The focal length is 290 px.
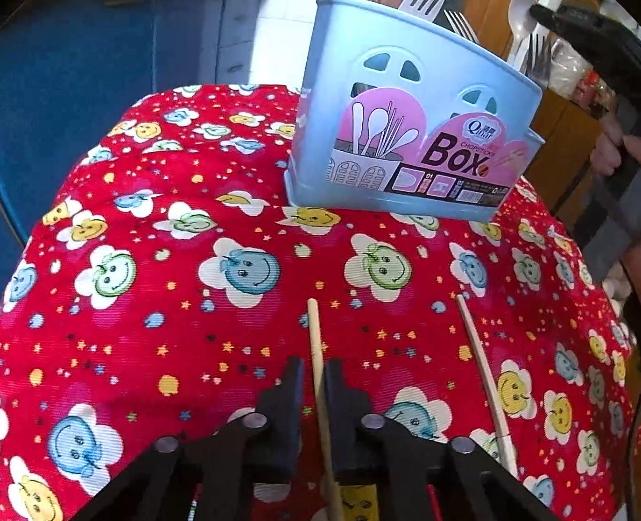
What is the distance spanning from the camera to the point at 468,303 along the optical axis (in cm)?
16.1

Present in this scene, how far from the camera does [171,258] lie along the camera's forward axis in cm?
13.4

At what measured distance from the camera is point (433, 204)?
0.652 feet

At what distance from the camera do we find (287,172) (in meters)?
0.212

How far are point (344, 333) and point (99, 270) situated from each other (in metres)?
0.135

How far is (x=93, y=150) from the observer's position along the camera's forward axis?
0.207m

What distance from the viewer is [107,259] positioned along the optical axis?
126mm

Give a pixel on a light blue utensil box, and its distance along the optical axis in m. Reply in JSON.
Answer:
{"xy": [412, 124], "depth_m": 0.146}

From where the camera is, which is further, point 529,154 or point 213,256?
point 529,154

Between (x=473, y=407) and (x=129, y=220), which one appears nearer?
(x=473, y=407)

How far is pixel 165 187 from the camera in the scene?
0.186m

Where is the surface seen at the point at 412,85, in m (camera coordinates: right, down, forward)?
(0.048, -0.095, 0.128)

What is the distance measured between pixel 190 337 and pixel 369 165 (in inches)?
5.36

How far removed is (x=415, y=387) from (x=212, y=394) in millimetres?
91

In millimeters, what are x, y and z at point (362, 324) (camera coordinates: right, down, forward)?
(20, 31, 138)

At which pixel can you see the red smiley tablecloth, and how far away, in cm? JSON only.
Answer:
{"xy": [183, 260], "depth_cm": 13.5}

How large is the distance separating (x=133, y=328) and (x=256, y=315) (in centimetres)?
5.9

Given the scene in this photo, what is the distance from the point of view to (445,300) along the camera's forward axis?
157mm

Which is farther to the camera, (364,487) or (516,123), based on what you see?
(516,123)
